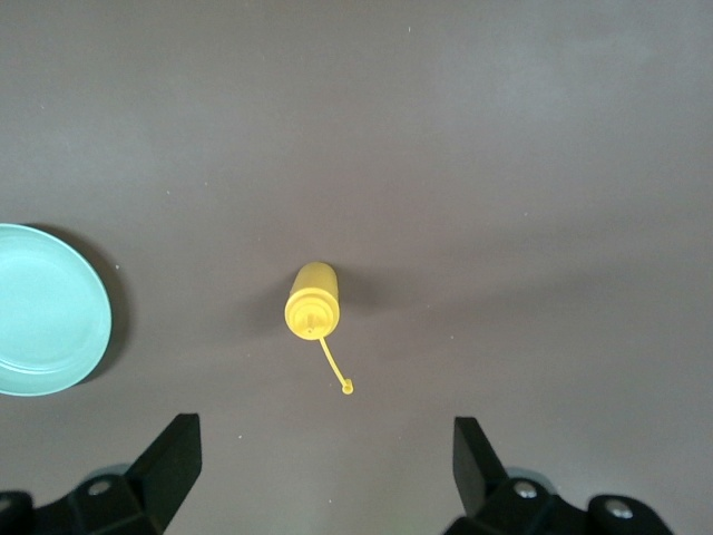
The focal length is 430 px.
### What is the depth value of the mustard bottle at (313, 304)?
363mm

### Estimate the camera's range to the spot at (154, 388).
526mm

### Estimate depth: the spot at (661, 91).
489mm

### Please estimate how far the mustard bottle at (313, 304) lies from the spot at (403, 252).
178mm

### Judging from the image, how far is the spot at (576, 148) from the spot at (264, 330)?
424mm

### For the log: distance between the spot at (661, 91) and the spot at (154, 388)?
693mm

